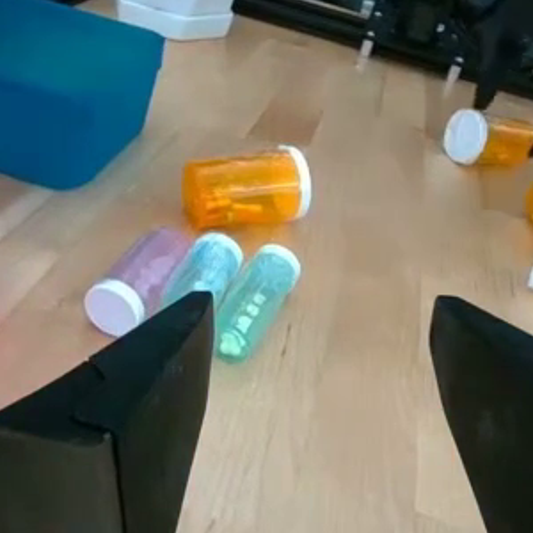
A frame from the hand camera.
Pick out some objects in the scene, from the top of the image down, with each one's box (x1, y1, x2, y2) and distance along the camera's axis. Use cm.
orange pill bottle: [181, 146, 313, 229]; 33.6 cm
purple glitter bottle: [84, 227, 192, 336]; 25.6 cm
light blue glitter bottle: [162, 233, 243, 307]; 29.0 cm
light blue glitter bottle: [215, 243, 300, 362]; 28.1 cm

